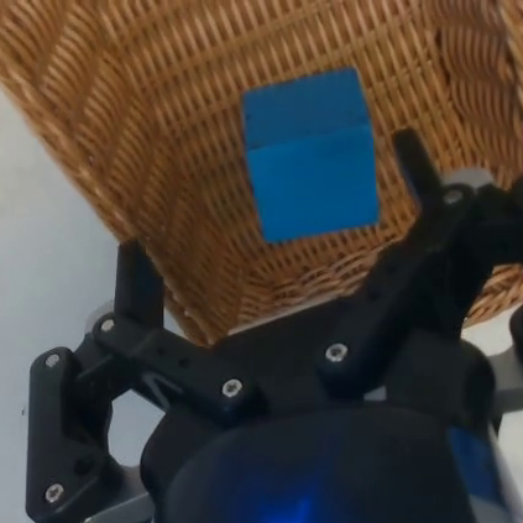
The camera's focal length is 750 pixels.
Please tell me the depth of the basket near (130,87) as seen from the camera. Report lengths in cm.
34.6 centimetres
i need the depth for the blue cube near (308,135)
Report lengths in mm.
303 millimetres
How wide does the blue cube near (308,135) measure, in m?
0.050 metres
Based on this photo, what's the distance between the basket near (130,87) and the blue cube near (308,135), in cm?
9.2 centimetres
